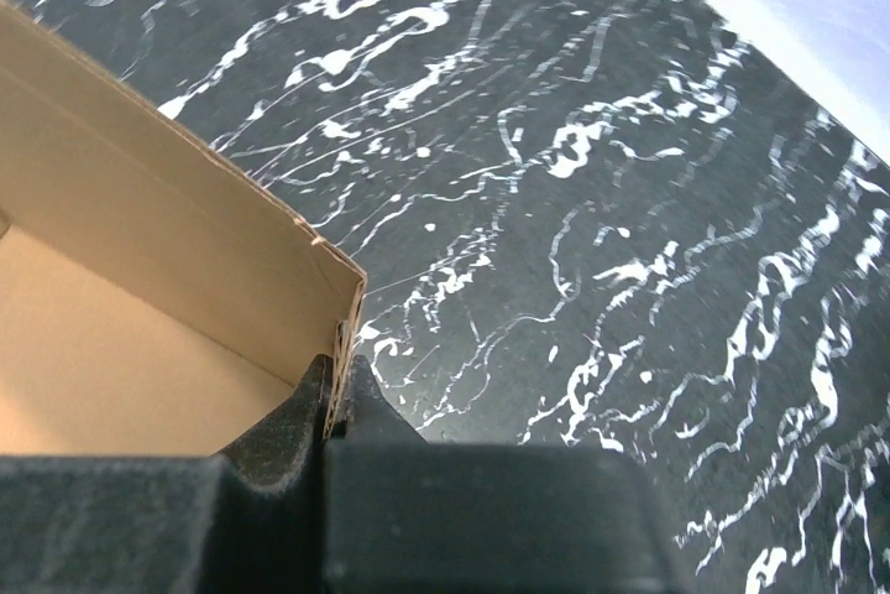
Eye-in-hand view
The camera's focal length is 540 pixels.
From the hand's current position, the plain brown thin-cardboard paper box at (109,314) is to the left.
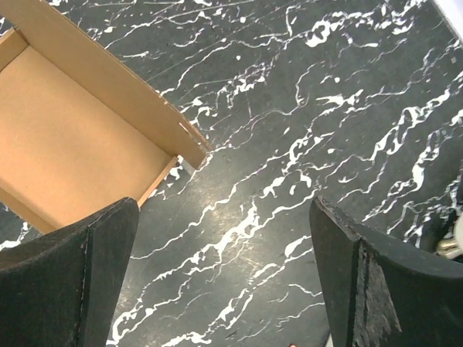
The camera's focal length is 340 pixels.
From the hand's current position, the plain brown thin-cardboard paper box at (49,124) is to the left.
